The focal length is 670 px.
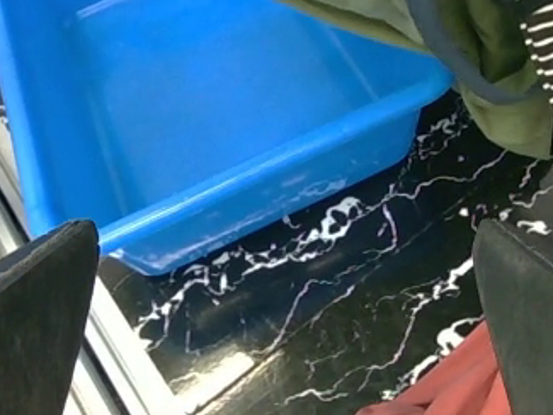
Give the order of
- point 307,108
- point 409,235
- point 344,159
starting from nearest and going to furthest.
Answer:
point 344,159 < point 409,235 < point 307,108

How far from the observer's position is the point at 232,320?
518 mm

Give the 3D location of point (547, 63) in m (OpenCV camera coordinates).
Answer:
(0.151, -0.080, 0.362)

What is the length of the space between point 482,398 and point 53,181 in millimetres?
318

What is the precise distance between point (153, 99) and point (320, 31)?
0.172m

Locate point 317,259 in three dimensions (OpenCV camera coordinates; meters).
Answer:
(0.032, 0.040, 0.527)

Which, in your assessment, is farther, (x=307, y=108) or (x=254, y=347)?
(x=307, y=108)

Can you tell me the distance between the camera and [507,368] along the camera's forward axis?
13.1 centimetres

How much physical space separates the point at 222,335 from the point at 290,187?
12.5 centimetres

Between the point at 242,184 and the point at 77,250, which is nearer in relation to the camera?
the point at 77,250

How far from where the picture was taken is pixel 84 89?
64.7 cm

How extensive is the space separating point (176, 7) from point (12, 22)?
18.1 centimetres

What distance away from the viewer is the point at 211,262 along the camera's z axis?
21.39 inches

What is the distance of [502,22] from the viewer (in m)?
0.360

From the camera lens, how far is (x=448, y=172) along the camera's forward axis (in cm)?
54.0

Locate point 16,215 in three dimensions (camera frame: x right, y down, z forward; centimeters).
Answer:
(-23.3, 0.6, 60.5)

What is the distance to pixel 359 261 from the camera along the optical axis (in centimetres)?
51.9

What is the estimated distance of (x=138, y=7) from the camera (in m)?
0.694

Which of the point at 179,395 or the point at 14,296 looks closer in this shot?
the point at 14,296

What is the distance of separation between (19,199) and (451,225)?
0.380m

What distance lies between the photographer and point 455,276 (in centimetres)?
49.9

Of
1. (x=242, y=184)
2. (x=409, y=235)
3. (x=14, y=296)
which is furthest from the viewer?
(x=409, y=235)

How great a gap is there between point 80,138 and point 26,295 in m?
0.484
